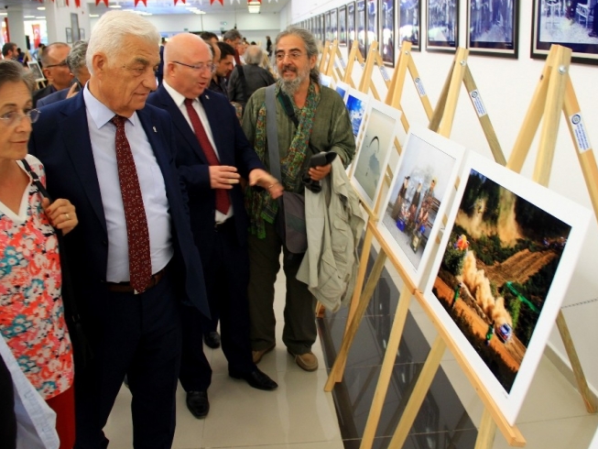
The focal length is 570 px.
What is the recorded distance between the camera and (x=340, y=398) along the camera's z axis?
2.95 meters

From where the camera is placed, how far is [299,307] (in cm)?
315

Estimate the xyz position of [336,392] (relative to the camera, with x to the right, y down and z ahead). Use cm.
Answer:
(20, 89, 300)

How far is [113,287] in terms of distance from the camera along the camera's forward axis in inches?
74.5

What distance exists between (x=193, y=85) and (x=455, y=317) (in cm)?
148

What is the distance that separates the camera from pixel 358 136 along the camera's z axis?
3537 millimetres

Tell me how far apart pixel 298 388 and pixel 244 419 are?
378 mm

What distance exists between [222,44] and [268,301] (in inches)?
131

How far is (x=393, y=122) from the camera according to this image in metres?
2.96

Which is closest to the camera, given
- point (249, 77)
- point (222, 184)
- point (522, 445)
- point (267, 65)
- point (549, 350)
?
point (522, 445)

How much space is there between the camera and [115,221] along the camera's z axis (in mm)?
1829

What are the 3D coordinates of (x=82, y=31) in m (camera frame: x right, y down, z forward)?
(-8.01, -7.15, 20.93)

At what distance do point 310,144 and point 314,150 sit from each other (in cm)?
4

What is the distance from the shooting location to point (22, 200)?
1.55 meters

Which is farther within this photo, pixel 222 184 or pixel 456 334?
pixel 222 184

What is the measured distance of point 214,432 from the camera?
8.74 ft

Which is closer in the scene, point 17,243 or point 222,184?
point 17,243

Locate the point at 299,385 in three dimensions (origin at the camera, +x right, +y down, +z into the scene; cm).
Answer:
(0, 86, 305)

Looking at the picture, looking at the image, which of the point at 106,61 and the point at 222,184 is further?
the point at 222,184

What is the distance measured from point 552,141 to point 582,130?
22 cm

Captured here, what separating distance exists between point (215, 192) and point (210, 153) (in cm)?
18

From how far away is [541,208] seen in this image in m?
1.38

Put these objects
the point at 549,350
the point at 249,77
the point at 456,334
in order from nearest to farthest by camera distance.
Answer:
1. the point at 456,334
2. the point at 549,350
3. the point at 249,77
